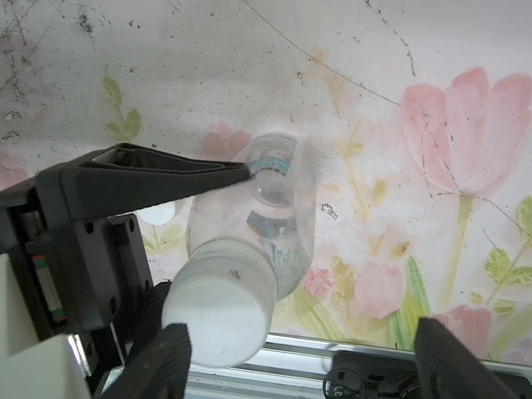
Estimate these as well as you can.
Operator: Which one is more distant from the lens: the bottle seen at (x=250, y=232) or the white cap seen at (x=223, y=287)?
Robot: The farther one is the bottle.
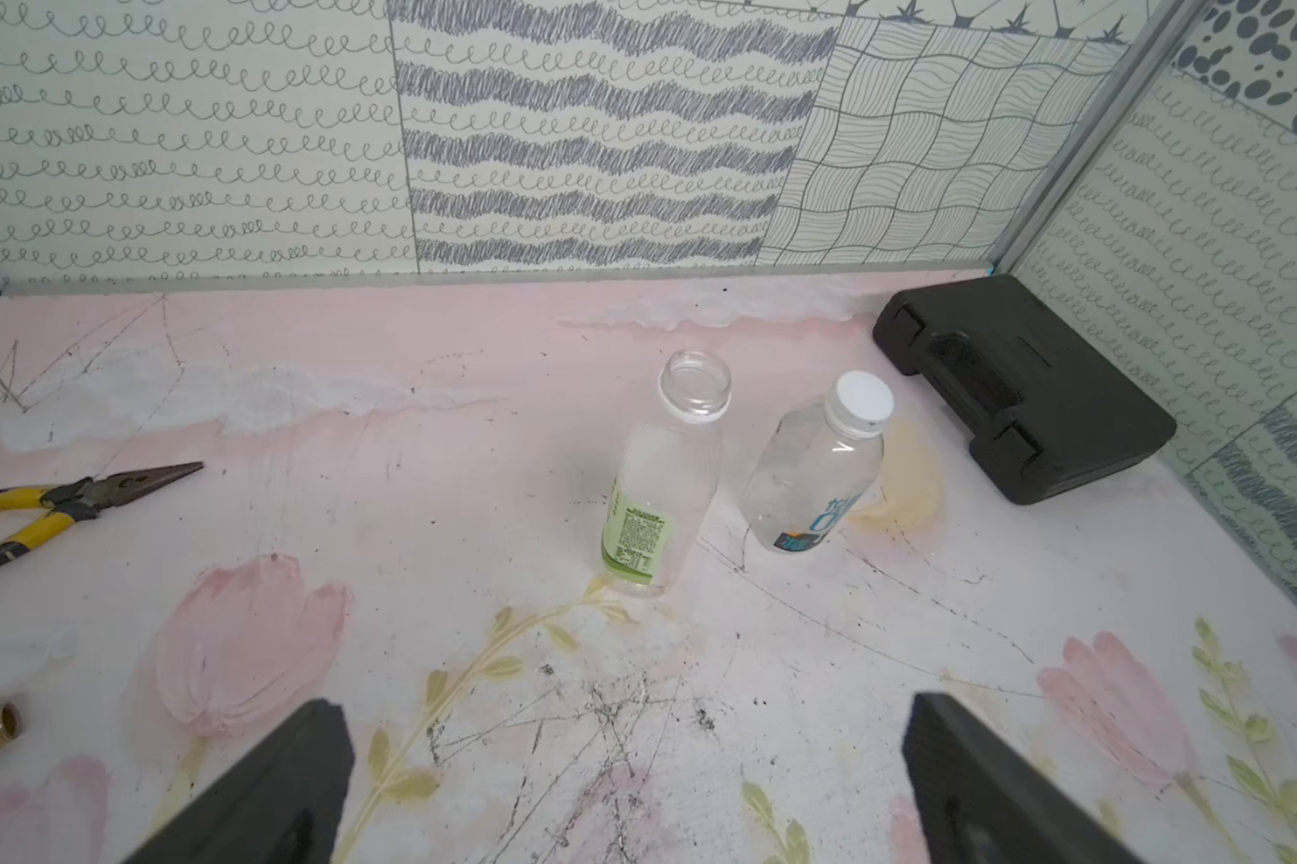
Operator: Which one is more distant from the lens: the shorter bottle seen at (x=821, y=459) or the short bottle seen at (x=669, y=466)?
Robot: The farther one is the shorter bottle.
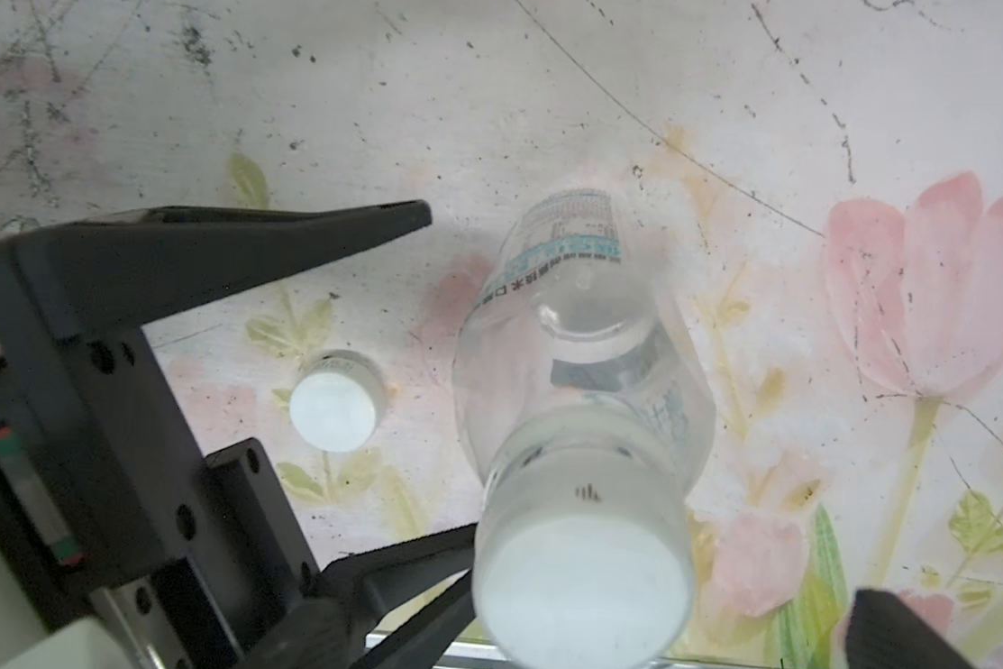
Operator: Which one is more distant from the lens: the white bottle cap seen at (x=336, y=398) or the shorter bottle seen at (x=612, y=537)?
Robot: The farther one is the white bottle cap.
